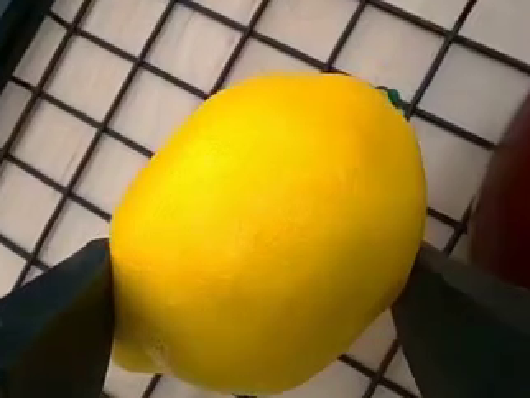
If I'm looking through this camera, how far away is the lemon seen at x=264, y=234?
Options: 160 mm | 78 mm | 326 mm
78 mm
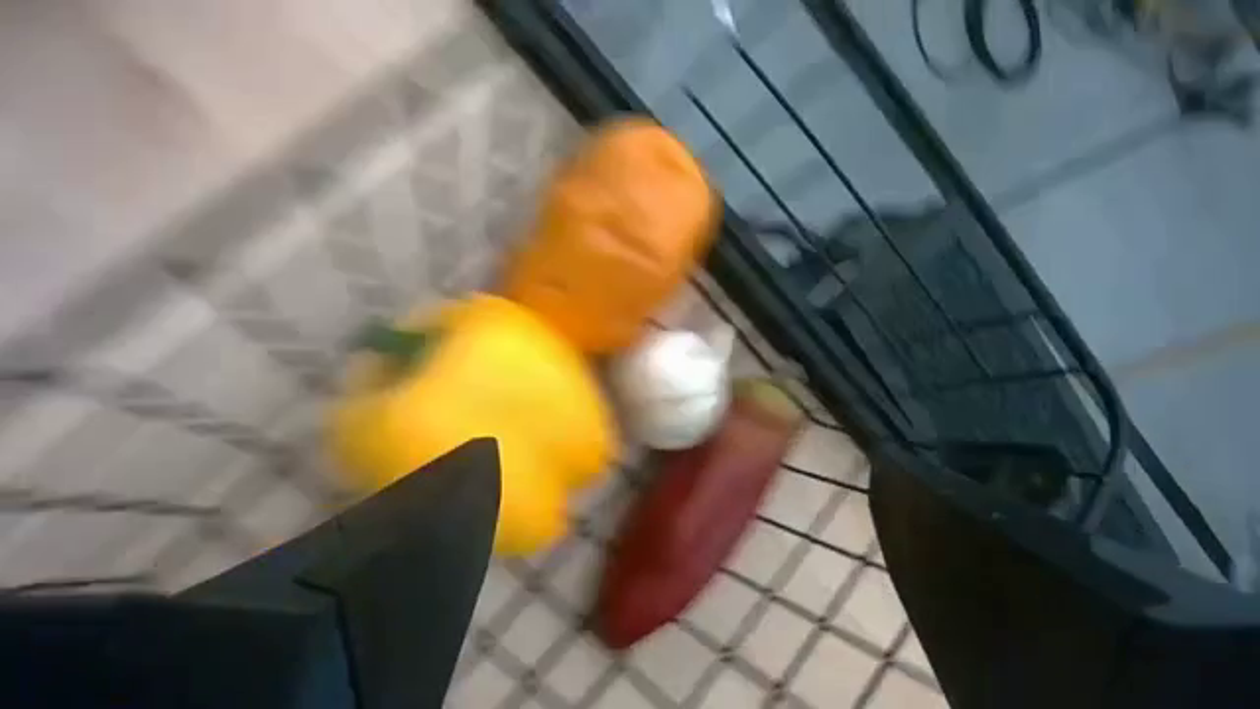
If I'm looking through this camera, how far away is the red chilli seen at x=688, y=522?
Options: 243 mm | 117 mm
243 mm
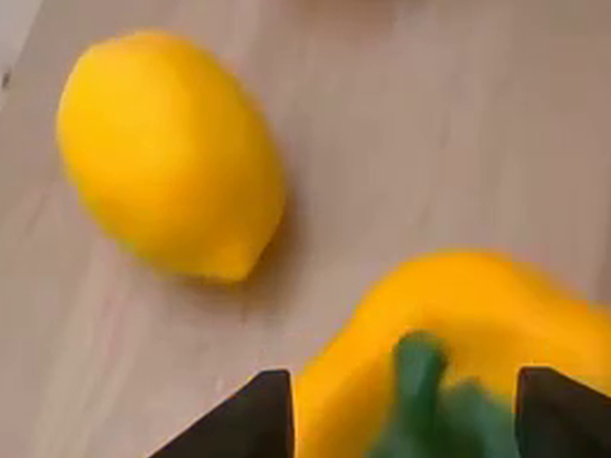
If I'm looking through this camera, how far away is the green stem seen at x=477, y=447?
Options: 221 mm | 122 mm | 68 mm
122 mm
